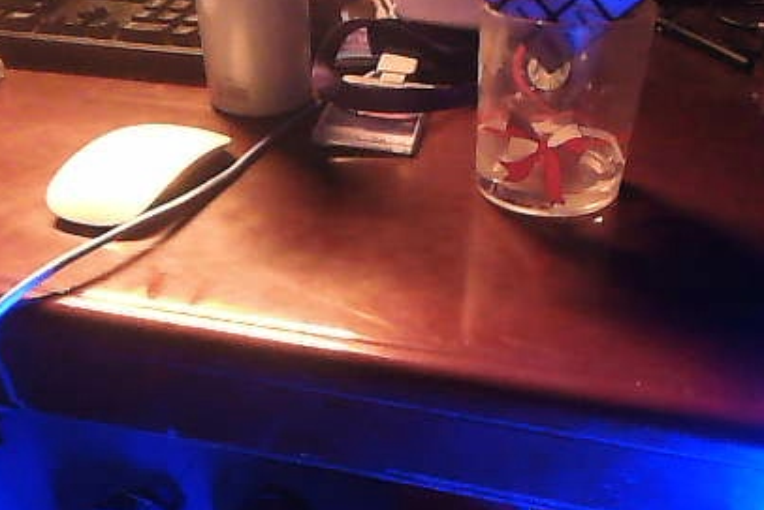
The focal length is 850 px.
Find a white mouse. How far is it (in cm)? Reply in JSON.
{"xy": [138, 166], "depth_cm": 43.5}
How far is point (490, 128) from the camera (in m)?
0.414
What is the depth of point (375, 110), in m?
0.521
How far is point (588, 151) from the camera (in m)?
0.402
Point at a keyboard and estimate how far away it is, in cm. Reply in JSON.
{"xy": [108, 12], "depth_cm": 60.5}
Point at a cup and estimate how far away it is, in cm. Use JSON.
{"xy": [559, 85], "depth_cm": 38.5}
